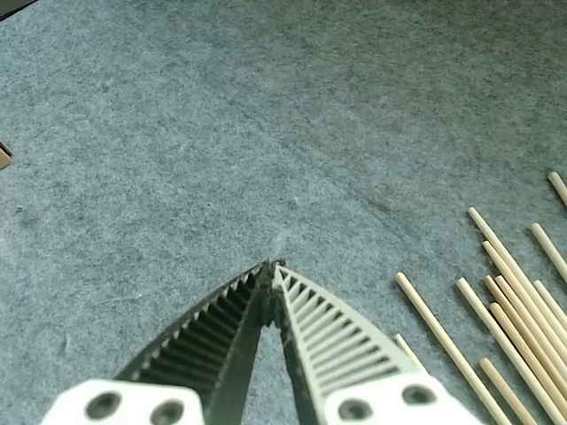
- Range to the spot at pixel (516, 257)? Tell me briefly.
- Around 24.4 centimeters.
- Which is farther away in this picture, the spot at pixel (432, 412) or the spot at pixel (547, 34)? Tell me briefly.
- That would be the spot at pixel (547, 34).
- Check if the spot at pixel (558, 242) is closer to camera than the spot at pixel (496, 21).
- Yep
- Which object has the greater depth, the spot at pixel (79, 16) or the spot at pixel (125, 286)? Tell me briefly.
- My answer is the spot at pixel (79, 16).
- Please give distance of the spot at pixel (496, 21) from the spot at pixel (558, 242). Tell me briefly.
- Roughly 20.7 centimeters in a straight line.
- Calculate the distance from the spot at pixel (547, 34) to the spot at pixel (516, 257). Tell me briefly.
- 21.9 centimeters or so.
